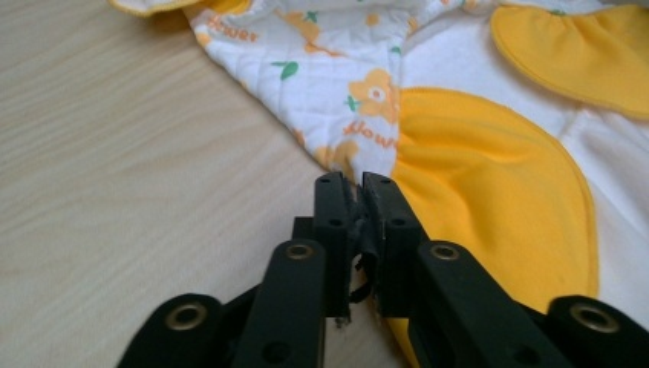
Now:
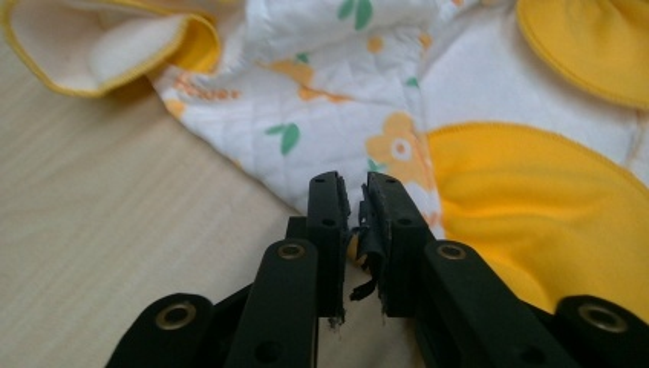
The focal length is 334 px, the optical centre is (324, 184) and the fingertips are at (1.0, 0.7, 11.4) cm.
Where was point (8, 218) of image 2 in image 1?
[80, 203]
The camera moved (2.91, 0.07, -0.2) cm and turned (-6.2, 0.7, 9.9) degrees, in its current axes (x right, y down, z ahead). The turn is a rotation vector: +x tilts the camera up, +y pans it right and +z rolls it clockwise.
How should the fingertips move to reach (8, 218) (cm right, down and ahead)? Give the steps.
Same point in image 1: (80, 203)
Lens distortion: small
With the camera's turn undone = (80, 203) rotated by (6.2, -0.7, -9.9) degrees = (79, 209)
Parallax in x = 79 − 8 = 71 px
Pixels from centre = 79 − 324 = -245 px
Depth = (focal length × move right − pixels from centre × move ahead) ÷ parallax = (334 × 2.91 − (-245) × (-0.2)) ÷ 71 = (971.94 − 49) ÷ 71 = 922.94 ÷ 71 = 13.0 cm
Right of the camera ≈ -12.5 cm
Down from the camera ≈ 1.3 cm
Offset = (right, down, depth) − fingertips = (-12.5, 1.3, 13.0) − (1.0, 0.7, 11.4) = (-13.5, 0.6, 1.6) cm
Would closing now pinch that exact spot? no
